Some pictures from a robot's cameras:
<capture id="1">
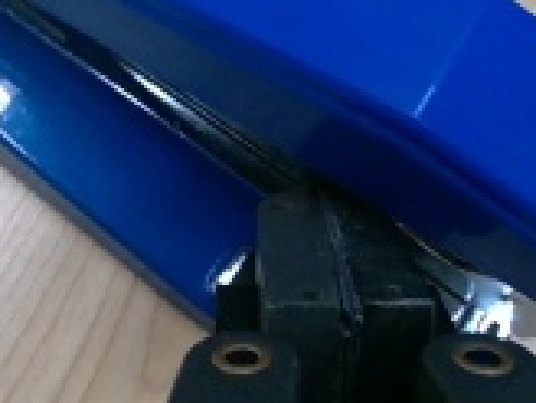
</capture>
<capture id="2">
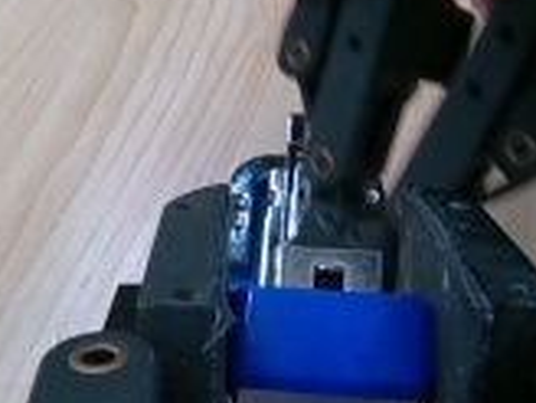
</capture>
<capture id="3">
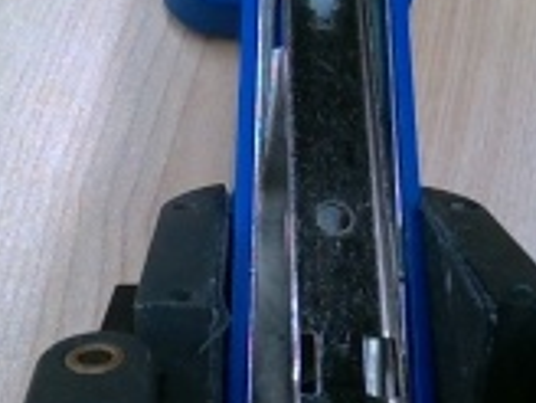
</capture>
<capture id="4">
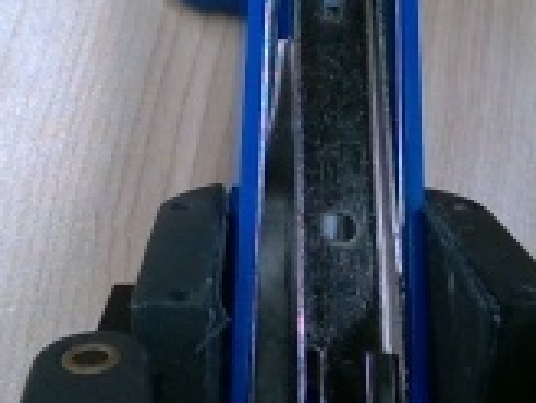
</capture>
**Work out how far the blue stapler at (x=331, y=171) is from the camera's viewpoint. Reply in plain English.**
The distance between the camera and the blue stapler at (x=331, y=171) comes out to 8.9 centimeters.

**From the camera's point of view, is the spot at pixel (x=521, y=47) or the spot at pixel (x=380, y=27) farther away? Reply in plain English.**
Of the pair the spot at pixel (x=380, y=27) and the spot at pixel (x=521, y=47), the one farther out is the spot at pixel (x=521, y=47).

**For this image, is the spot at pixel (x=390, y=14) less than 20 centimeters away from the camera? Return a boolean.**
True

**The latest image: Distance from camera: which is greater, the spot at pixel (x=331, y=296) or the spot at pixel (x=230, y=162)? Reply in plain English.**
Between the spot at pixel (x=331, y=296) and the spot at pixel (x=230, y=162), the greater distance from the camera belongs to the spot at pixel (x=230, y=162).

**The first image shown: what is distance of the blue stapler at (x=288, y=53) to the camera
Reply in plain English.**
Relative to the camera, the blue stapler at (x=288, y=53) sits at a depth of 9.3 centimeters.

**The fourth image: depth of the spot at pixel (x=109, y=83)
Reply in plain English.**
The distance between the lens and the spot at pixel (x=109, y=83) is 12.7 centimeters.

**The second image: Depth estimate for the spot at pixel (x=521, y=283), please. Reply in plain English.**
Relative to the camera, the spot at pixel (x=521, y=283) sits at a depth of 7.3 centimeters.

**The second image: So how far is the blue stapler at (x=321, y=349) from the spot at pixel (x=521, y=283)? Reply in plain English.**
The direct distance between the blue stapler at (x=321, y=349) and the spot at pixel (x=521, y=283) works out to 2.2 centimeters.

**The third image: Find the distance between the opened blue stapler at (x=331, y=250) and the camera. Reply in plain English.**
The opened blue stapler at (x=331, y=250) appears at a camera distance of 8.5 centimeters.

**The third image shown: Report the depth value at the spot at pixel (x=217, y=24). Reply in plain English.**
The range from the camera to the spot at pixel (x=217, y=24) is 13.9 centimeters.

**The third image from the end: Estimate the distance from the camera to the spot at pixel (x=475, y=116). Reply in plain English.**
The spot at pixel (x=475, y=116) is at a depth of 12.4 centimeters.

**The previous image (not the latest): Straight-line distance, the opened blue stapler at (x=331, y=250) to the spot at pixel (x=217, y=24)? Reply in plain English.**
The Euclidean distance from the opened blue stapler at (x=331, y=250) to the spot at pixel (x=217, y=24) measures 6.9 centimeters.

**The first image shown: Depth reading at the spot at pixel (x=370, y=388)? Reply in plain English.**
The photo places the spot at pixel (x=370, y=388) at a depth of 7.9 centimeters.

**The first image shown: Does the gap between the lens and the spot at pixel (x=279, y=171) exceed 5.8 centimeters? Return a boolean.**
True

